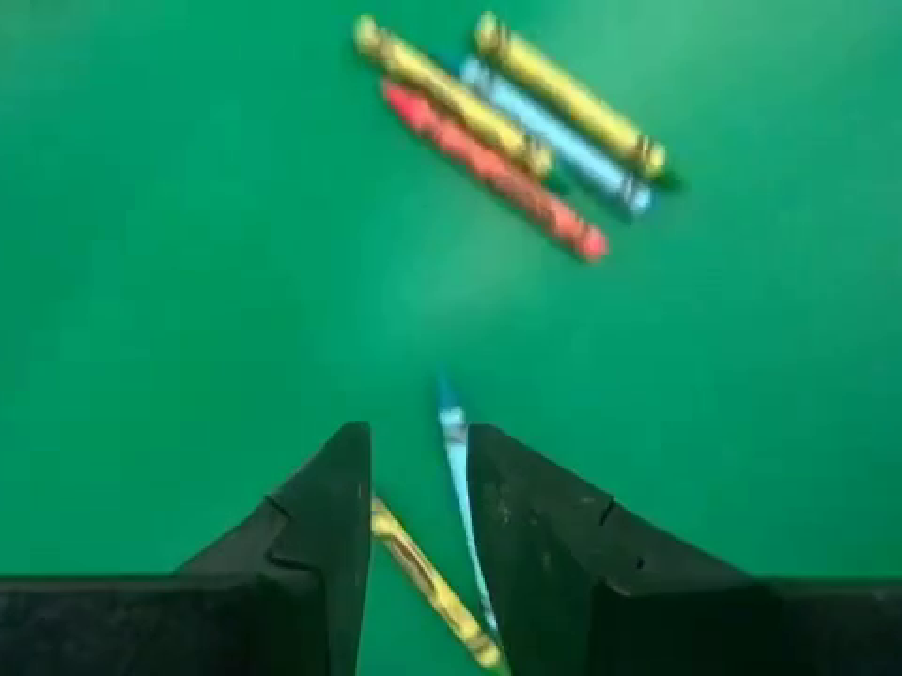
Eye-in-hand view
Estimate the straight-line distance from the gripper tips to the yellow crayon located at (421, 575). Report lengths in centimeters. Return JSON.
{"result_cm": 11.5}

